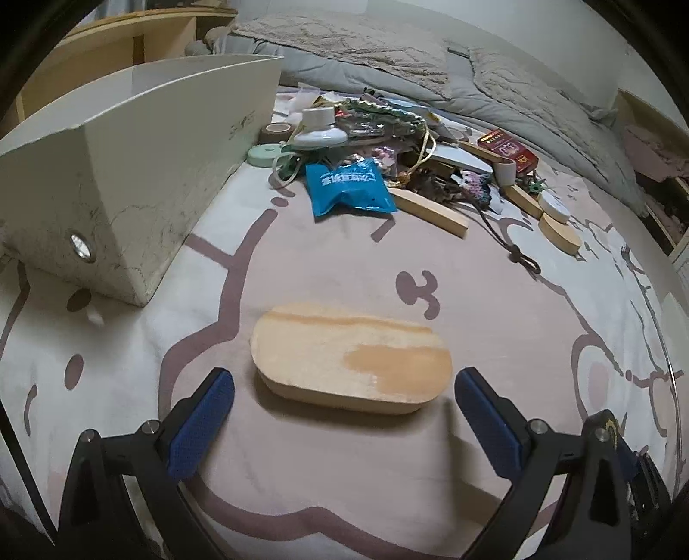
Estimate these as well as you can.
Input: With view-space z negative in front of the camera, would the blue snack packet at [355, 185] or the oval wooden block at [317, 354] have a z of greater magnitude? Answer the blue snack packet at [355, 185] or the oval wooden block at [317, 354].
Output: the blue snack packet
Input: With a depth crop keeping only points closer than some threshold, which of the blue snack packet at [355, 185] or the oval wooden block at [317, 354] could be kept while the other is removed?
Output: the oval wooden block
